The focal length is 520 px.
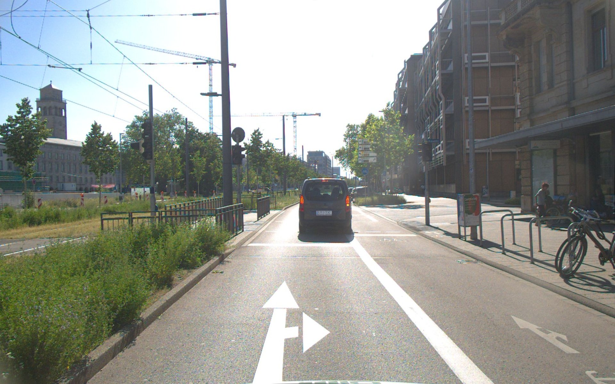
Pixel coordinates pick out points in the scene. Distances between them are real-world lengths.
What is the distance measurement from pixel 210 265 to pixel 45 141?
21.3 meters

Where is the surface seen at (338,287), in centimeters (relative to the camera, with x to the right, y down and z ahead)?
(41, 149, 817)

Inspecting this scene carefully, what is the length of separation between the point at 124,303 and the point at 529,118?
71.8 feet

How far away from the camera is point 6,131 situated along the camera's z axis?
25.9m

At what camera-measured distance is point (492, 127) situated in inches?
2050

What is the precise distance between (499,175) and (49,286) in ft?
169

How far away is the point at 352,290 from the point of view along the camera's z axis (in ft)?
26.0

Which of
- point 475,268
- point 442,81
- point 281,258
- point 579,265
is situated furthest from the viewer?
point 442,81

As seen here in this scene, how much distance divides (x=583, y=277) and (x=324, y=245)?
6801mm

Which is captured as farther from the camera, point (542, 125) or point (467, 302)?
point (542, 125)

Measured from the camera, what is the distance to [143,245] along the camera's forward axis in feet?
31.4

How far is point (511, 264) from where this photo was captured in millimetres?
10109

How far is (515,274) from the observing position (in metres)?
9.29

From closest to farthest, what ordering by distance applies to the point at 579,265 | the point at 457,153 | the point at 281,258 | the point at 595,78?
1. the point at 579,265
2. the point at 281,258
3. the point at 595,78
4. the point at 457,153

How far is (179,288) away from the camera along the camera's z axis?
7309 millimetres

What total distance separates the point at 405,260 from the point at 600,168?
55.8ft

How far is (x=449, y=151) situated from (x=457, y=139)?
4.77 ft

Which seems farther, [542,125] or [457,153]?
[457,153]

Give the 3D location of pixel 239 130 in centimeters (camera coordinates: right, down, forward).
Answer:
(-295, -223, 2077)

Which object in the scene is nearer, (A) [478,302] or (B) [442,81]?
(A) [478,302]

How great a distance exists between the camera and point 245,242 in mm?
14501

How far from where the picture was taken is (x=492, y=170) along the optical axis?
171 feet

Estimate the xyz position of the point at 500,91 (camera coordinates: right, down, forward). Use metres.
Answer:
(18.86, -9.36, 51.98)
